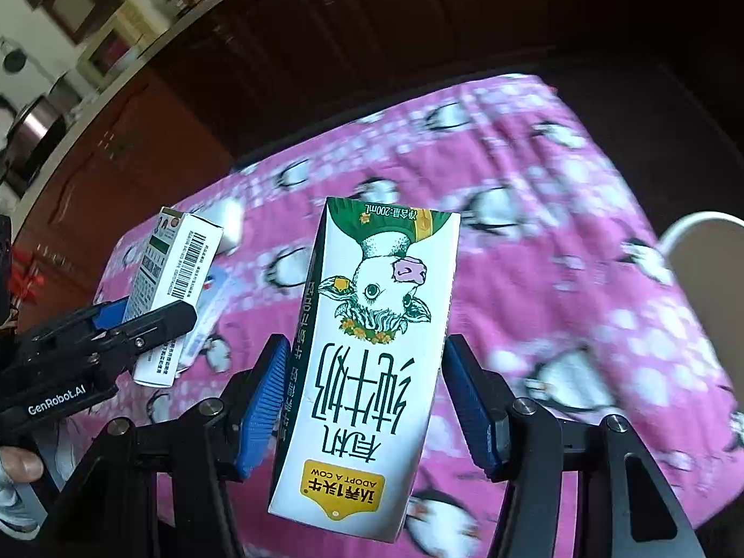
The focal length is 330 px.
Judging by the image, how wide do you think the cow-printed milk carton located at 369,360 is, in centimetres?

Best guess: 4.8 centimetres.

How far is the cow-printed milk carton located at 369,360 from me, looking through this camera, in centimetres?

Close to 10.0 centimetres.

